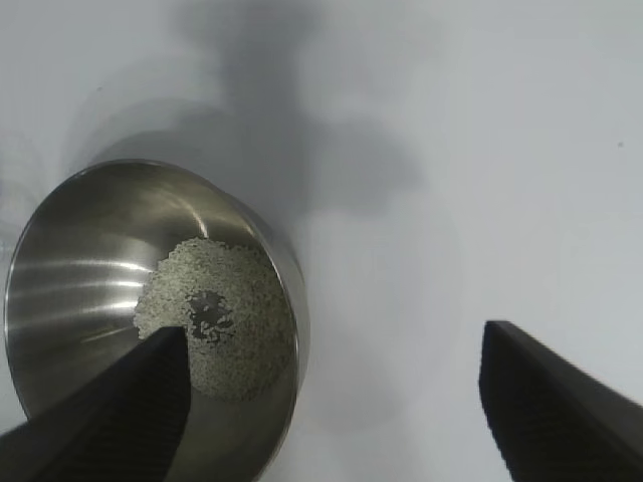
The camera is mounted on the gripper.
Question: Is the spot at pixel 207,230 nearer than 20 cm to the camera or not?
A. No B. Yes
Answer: A

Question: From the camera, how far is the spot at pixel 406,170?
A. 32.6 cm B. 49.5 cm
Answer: A

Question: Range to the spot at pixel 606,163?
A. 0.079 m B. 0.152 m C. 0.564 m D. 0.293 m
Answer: D

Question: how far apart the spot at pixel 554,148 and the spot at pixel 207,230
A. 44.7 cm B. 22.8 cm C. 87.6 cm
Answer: B

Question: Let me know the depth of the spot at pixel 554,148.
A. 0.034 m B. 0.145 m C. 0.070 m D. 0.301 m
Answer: D

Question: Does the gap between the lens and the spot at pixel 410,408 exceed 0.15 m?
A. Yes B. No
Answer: A

